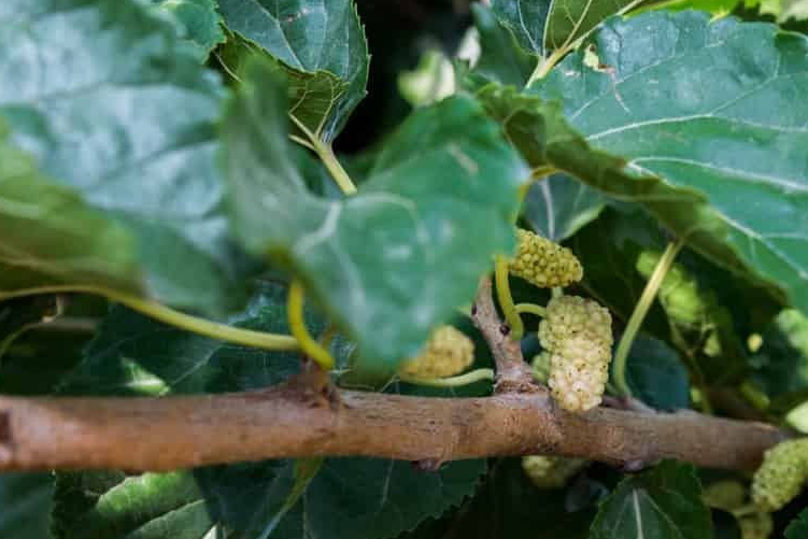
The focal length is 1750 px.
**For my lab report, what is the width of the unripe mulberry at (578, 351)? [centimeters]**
1.2 cm

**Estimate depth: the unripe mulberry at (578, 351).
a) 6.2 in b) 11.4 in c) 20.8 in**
b

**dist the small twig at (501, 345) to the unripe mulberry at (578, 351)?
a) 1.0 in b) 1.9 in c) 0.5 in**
c

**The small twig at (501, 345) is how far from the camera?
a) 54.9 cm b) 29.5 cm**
b

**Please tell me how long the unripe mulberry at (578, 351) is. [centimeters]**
1.9 cm

